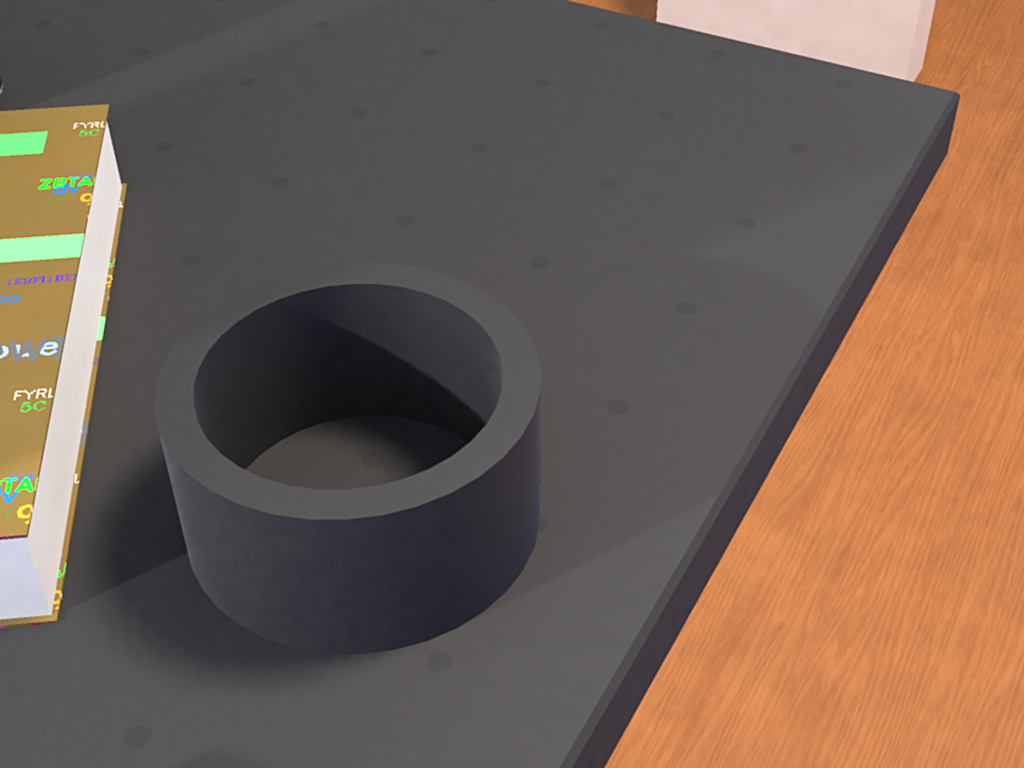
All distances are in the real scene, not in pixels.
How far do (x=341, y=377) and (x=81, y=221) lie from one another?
9.8 centimetres

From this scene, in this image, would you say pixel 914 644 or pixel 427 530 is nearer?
pixel 427 530

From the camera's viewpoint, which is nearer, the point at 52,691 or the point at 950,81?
the point at 52,691

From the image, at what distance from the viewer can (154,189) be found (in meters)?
0.503

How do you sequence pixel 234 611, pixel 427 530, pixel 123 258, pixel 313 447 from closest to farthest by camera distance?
pixel 427 530, pixel 234 611, pixel 313 447, pixel 123 258

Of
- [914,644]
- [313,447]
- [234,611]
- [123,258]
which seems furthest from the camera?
[914,644]

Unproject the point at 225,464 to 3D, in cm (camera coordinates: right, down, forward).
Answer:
(-6.6, 1.9, 33.4)

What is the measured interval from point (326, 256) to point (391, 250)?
21 millimetres

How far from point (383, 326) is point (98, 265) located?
0.114 m

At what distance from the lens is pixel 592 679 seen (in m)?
0.346

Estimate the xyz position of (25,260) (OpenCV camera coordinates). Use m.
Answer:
(-0.141, -0.036, 0.419)

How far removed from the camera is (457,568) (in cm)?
34.4

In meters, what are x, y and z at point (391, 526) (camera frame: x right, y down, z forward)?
(-0.027, 0.032, 0.324)

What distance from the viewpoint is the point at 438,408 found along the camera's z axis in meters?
0.407

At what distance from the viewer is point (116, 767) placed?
1.080 feet

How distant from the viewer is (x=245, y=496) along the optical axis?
1.069ft

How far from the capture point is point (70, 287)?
40.9cm

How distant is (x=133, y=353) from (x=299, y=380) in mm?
68

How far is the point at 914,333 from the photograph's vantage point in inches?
64.36

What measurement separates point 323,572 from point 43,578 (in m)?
0.076

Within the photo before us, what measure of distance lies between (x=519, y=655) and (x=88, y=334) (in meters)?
0.171

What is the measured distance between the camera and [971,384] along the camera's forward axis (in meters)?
1.569

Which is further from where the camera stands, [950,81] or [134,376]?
[950,81]
